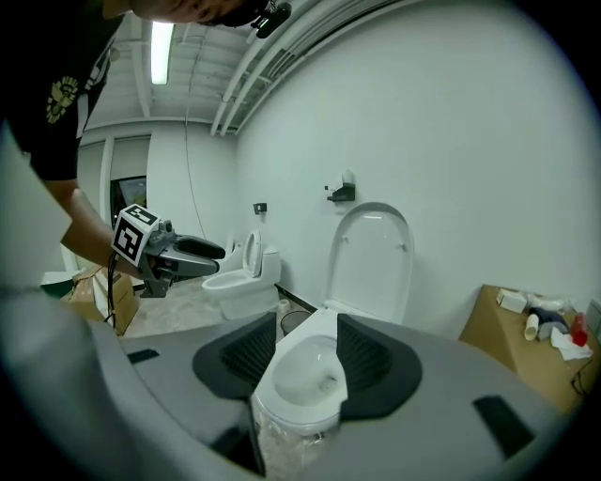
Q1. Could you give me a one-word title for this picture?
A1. Restroom

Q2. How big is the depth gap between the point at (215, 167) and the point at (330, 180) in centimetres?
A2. By about 123.2 centimeters.

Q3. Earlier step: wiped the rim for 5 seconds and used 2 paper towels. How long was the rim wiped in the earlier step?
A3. 5 seconds

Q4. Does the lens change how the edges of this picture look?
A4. Yes, the wide fisheye-style lens bends the scene and leaves the corners dark.

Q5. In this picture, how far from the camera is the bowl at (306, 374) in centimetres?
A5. Somewhere near 54.4 centimeters.

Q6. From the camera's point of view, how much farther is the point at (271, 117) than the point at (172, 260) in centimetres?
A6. By about 116.3 centimeters.

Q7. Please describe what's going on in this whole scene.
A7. A gripper with two dark ridged fingers points toward a white toilet with its lid raised, and another white toilet stands farther back against the same pale wall. On the left, a person in a dark shirt leans in holding a grey device topped with a cube of black-and-white markers. Cardboard boxes sit on both sides, and the one on the right has assorted small items on top.

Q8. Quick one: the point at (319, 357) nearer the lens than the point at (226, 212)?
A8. yes

